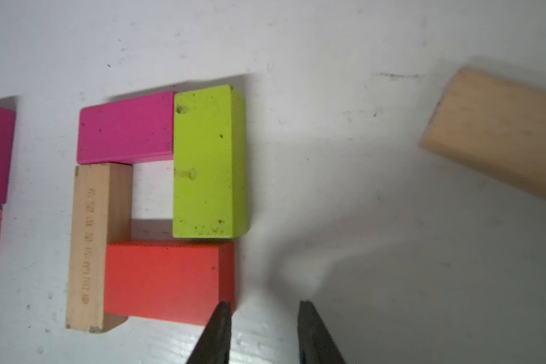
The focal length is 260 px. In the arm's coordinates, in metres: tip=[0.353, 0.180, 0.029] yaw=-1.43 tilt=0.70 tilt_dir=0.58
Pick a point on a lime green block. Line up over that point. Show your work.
Lime green block: at (208, 163)
Spot straight below the gripper: (277, 302)
Error right in the picture: about -0.025 m
Error up in the picture: about 0.054 m
Picture right, in the arm's axes = (cos(yaw), sin(yaw)) = (cos(-1.43), sin(-1.43)) = (0.140, -0.990)
Picture up, in the arm's axes = (-sin(yaw), cos(yaw)) = (0.990, 0.140)
Move = error right * picture right + error up * picture up = -0.025 * (0.140, -0.990) + 0.054 * (0.990, 0.140) = (0.050, 0.032) m
Goal = tip + move = (0.353, 0.180) + (0.050, 0.032) = (0.403, 0.212) m
Length of the move = sqrt(0.050^2 + 0.032^2) = 0.059 m
Lined up before the move (within 0.02 m)? 0.059 >= 0.02, so no
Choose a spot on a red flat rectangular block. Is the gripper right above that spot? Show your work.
Red flat rectangular block: at (168, 283)
Spot straight below the gripper: (277, 302)
Error right in the picture: about -0.044 m
Error up in the picture: about 0.007 m
Picture right, in the arm's axes = (cos(yaw), sin(yaw)) = (cos(-1.43), sin(-1.43)) = (0.140, -0.990)
Picture up, in the arm's axes = (-sin(yaw), cos(yaw)) = (0.990, 0.140)
Move = error right * picture right + error up * picture up = -0.044 * (0.140, -0.990) + 0.007 * (0.990, 0.140) = (0.001, 0.045) m
Goal = tip + move = (0.353, 0.180) + (0.001, 0.045) = (0.354, 0.225) m
Length of the move = sqrt(0.001^2 + 0.045^2) = 0.045 m
Lined up (within 0.02 m)? 0.045 >= 0.02, so no
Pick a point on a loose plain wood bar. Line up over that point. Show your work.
Loose plain wood bar: at (535, 146)
Spot straight below the gripper: (277, 302)
Error right in the picture: about 0.084 m
Error up in the picture: about 0.054 m
Picture right, in the arm's axes = (cos(yaw), sin(yaw)) = (cos(-1.43), sin(-1.43)) = (0.140, -0.990)
Picture up, in the arm's axes = (-sin(yaw), cos(yaw)) = (0.990, 0.140)
Move = error right * picture right + error up * picture up = 0.084 * (0.140, -0.990) + 0.054 * (0.990, 0.140) = (0.065, -0.076) m
Goal = tip + move = (0.353, 0.180) + (0.065, -0.076) = (0.418, 0.104) m
Length of the move = sqrt(0.065^2 + (-0.076)^2) = 0.100 m
Lined up before the move (within 0.02 m)? 0.100 >= 0.02, so no
